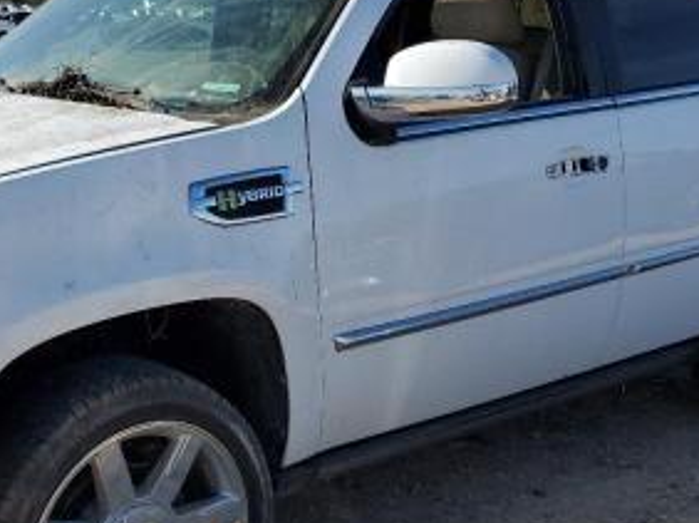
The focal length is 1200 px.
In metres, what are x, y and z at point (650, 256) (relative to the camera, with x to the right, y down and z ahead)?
(0.96, -0.01, 3.99)

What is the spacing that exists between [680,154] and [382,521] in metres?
1.53

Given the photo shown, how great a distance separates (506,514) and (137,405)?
5.66 ft

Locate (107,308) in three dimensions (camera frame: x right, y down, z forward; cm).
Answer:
(-53, 10, 258)

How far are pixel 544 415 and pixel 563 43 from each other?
170 cm

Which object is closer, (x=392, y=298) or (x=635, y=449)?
(x=392, y=298)

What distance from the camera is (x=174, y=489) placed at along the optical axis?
2.86 metres

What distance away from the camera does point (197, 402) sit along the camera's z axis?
9.12 feet

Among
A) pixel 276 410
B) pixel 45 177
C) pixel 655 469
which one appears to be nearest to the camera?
pixel 45 177

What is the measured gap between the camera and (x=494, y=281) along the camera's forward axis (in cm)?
348

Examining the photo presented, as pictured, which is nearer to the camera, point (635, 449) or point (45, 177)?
point (45, 177)

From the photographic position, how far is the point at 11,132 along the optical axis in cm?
289

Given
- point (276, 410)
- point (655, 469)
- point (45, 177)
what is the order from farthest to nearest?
1. point (655, 469)
2. point (276, 410)
3. point (45, 177)

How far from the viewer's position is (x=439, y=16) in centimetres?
399

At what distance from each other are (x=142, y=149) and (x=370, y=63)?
78cm

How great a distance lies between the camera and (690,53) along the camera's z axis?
165 inches

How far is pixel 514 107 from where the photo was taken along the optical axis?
3.56 metres

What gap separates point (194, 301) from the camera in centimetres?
278

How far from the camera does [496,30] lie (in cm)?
402

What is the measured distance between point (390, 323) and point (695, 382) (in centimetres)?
224

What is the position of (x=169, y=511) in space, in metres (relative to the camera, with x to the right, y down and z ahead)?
(-0.43, 0.60, 2.84)

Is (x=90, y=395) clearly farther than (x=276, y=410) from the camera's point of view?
No

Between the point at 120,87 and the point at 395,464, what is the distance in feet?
5.82
